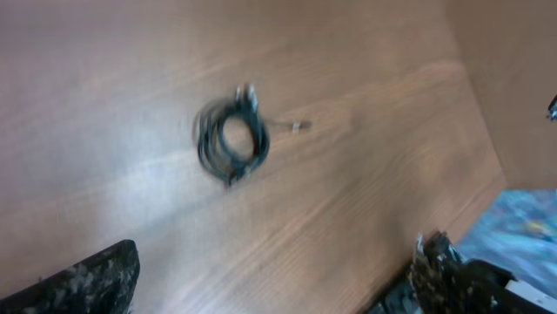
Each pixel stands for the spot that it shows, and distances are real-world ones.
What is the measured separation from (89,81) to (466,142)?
0.870 metres

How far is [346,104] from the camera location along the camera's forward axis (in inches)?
22.04

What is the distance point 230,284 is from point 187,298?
5.8cm

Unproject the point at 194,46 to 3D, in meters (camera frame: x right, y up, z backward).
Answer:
(-0.126, 0.164, -0.417)

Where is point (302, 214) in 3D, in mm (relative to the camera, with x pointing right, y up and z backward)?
(38, -93, -467)

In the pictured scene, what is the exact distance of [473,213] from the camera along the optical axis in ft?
2.422

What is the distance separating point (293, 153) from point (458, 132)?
1.787ft

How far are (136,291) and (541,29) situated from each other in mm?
1006

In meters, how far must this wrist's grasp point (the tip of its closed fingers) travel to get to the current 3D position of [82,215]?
0.315

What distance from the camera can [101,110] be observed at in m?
0.343

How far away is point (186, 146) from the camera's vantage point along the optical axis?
0.389 metres

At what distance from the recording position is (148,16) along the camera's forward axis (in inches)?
15.36

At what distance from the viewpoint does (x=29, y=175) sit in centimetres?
29.9

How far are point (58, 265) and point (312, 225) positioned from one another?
1.119 ft

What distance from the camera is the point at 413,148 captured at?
64.9 cm

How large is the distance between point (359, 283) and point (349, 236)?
0.282 feet

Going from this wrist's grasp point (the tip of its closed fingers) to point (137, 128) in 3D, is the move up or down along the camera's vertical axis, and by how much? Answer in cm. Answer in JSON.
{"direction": "up", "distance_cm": 7.1}

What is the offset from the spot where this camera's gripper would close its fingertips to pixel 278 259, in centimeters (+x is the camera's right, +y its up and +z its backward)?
(-0.1, -12.1, -33.7)

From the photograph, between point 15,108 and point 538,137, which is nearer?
point 15,108

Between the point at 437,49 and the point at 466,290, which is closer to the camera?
the point at 466,290

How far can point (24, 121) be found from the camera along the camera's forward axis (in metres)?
0.304

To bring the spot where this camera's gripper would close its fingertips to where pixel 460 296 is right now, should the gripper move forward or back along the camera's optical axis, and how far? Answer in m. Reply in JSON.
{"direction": "back", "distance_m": 0.024}

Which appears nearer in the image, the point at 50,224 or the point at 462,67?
the point at 50,224

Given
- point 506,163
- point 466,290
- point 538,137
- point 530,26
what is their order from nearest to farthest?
point 466,290
point 530,26
point 538,137
point 506,163

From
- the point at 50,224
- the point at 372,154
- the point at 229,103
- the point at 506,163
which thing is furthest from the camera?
the point at 506,163

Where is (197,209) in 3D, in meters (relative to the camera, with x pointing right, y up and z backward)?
(-0.110, -0.070, -0.383)

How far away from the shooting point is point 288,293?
43.2cm
